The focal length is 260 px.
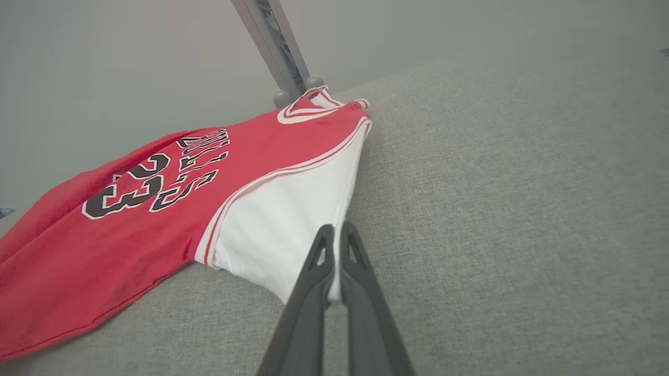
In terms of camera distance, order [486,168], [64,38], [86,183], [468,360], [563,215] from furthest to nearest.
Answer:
[64,38]
[86,183]
[486,168]
[563,215]
[468,360]

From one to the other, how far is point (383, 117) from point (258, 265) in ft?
0.534

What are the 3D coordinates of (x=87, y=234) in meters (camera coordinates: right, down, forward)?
(-0.205, 0.040, 0.211)

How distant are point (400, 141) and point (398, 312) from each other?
0.410 feet

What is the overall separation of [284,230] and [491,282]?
0.360 ft

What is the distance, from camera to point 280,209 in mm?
146

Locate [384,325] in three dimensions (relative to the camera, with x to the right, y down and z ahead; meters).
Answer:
(0.012, 0.032, 0.061)

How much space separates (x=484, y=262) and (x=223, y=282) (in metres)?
0.154

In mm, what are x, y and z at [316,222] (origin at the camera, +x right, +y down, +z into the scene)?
(-8, 18, 133)

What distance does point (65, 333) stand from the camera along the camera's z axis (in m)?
0.170

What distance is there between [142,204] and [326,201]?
0.180 meters

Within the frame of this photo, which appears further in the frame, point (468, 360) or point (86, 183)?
point (86, 183)

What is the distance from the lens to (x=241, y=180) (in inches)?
7.82

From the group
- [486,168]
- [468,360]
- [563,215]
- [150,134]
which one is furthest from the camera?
[150,134]

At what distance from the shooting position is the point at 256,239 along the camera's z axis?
142 mm

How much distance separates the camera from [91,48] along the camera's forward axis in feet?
1.478

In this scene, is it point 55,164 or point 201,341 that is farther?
point 55,164

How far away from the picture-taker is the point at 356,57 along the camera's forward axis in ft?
1.720

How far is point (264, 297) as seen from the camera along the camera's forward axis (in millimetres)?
152

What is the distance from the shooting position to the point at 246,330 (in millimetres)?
143

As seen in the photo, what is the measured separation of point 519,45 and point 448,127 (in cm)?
13.6

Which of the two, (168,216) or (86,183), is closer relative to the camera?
(168,216)

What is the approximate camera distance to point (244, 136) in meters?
0.251
